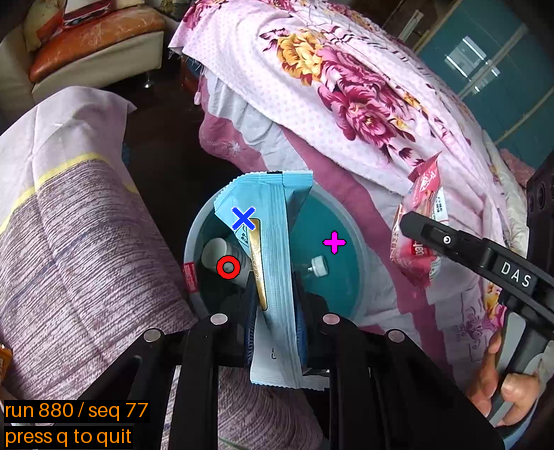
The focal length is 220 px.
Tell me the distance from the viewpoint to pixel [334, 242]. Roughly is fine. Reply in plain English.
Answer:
Looks like 32 centimetres.
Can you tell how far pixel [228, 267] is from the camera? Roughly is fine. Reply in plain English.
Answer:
It's 26 centimetres away.
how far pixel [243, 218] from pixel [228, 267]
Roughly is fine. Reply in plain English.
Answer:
It comes to 17 centimetres.
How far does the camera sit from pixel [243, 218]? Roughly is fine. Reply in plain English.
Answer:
11 centimetres, roughly.
